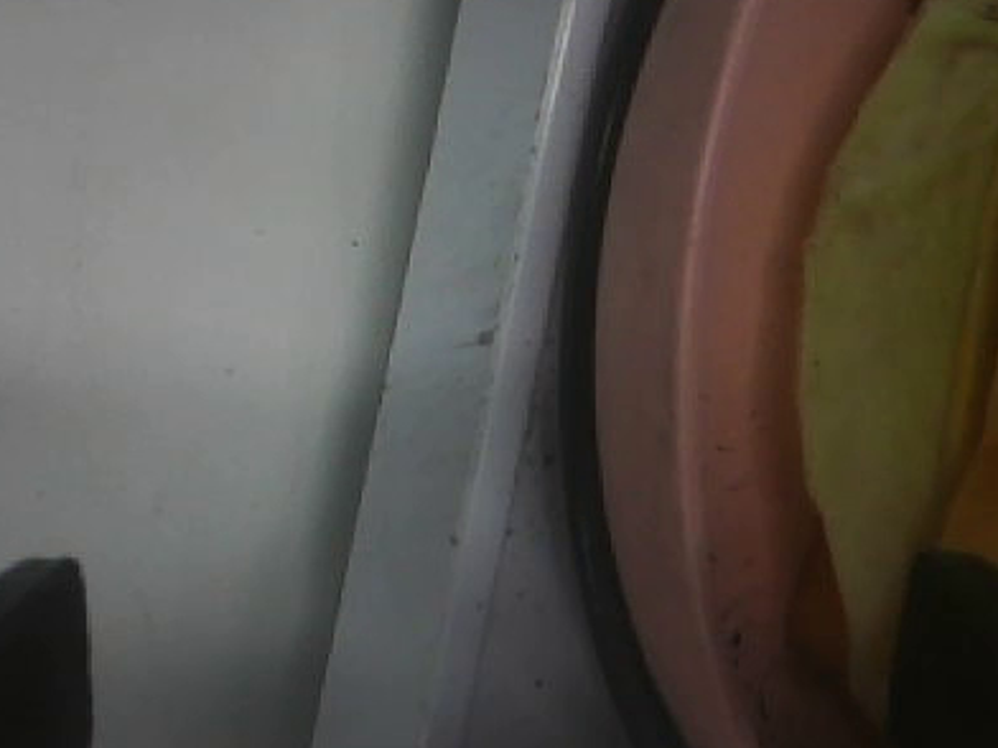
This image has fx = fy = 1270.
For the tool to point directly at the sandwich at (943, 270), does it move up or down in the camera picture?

Shift up, then it points at the sandwich at (943, 270).

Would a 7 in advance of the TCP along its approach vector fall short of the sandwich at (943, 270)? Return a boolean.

False

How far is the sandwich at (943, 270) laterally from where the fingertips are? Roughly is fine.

Estimate: 3 in to the right.

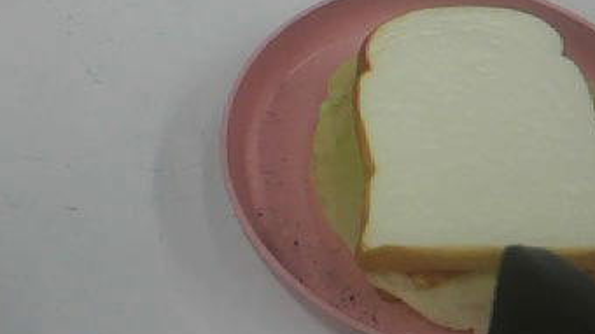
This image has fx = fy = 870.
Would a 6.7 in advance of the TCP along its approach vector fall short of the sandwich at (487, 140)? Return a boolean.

True

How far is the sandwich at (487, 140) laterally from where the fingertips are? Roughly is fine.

Estimate: 4 in to the right.

